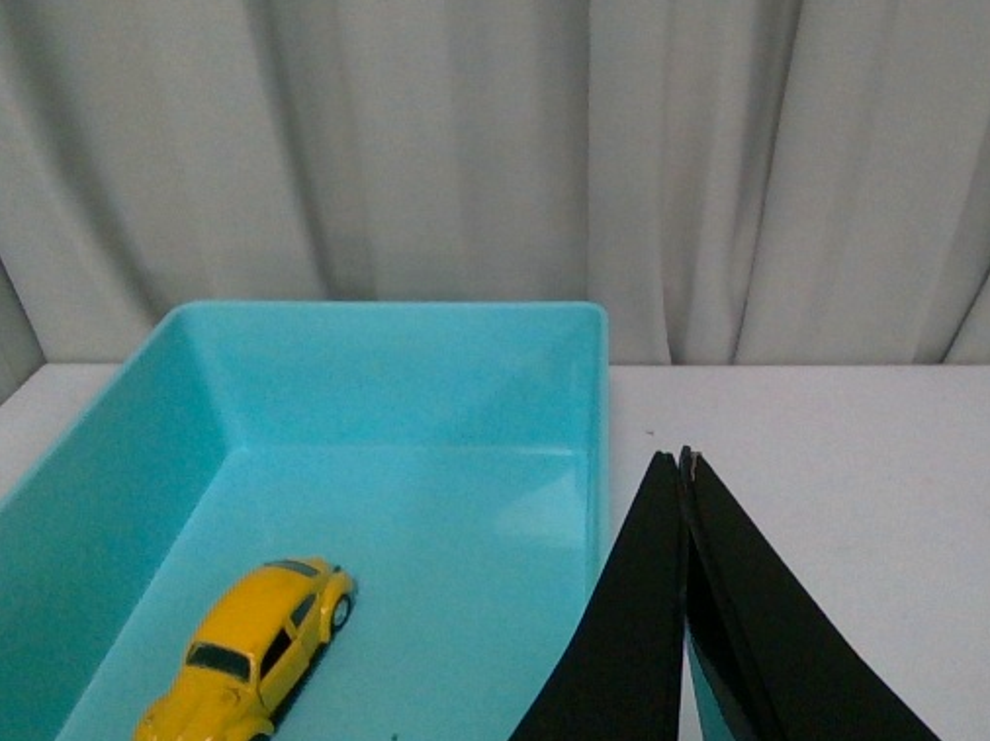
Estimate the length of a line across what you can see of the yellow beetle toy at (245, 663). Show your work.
Actual size: about 4.6 cm
Opposite edges: (197, 632), (290, 693)
Apparent size = sqrt((290 - 197)^2 + (693 - 632)^2) = 111 px
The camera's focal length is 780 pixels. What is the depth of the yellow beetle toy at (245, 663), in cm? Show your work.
Depth = focal length * actual size / apparent size = 780 * 4.6 / 111 = 32.3 cm
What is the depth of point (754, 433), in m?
0.502
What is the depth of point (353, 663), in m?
0.353
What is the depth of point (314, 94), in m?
0.453
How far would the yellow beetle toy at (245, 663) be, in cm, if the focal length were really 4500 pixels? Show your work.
Depth = focal length * actual size / apparent size = 4500 * 4.6 / 111 = 186.5 cm
